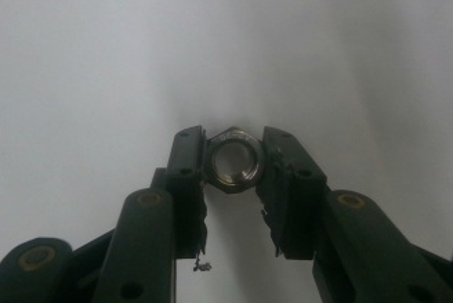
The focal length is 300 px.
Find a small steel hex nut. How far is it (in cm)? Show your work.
Location: (232, 183)
Opposite edges: (219, 189), (246, 134)
Size in pixels = sqrt((246 - 219)**2 + (189 - 134)**2) = 61 px
Physical size ~ 1.8 cm
Distance from the camera = focal length * physical size / size in pixels = 300 * 1.8 / 61 = 8.9 cm
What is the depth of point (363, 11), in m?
0.112
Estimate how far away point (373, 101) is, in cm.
11.6
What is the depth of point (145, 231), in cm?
6.2
